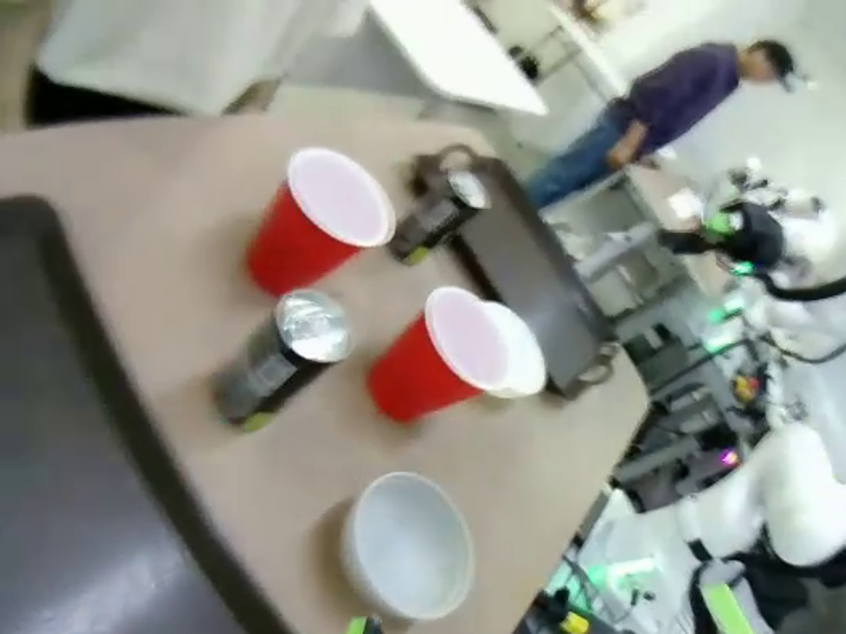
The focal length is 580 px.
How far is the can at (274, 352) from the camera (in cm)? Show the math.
True span ~ 4.7 cm
Endpoints: (257, 331), (302, 386)
Span in pixels = sqrt((302 - 257)**2 + (386 - 331)**2) = 71 px
Distance from the camera = focal length * true span / span in pixels = 580 * 4.7 / 71 = 38.4 cm
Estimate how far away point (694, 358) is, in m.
2.06
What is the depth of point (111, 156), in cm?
40.2
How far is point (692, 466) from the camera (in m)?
2.04
